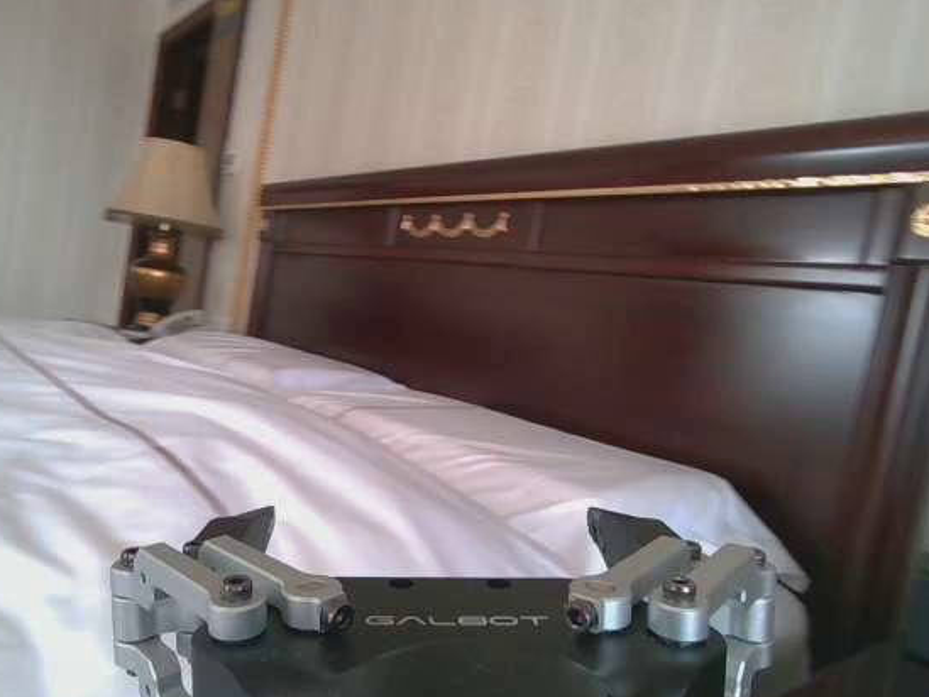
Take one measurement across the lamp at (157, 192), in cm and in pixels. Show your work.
Actual size ≈ 55.4 cm
Edge pixels: (144, 140), (181, 287)
Size in the image = sqrt((181 - 144)^2 + (287 - 140)^2) = 152 px
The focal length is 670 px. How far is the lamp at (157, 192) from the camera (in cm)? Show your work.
Distance = focal length * actual size / size in the image = 670 * 55.4 / 152 = 244.2 cm
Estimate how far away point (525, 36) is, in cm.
141.7
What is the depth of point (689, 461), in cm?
102.5
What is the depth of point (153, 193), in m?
2.34
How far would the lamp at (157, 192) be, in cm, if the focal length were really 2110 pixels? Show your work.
Distance = focal length * actual size / size in the image = 2110 * 55.4 / 152 = 769.0 cm
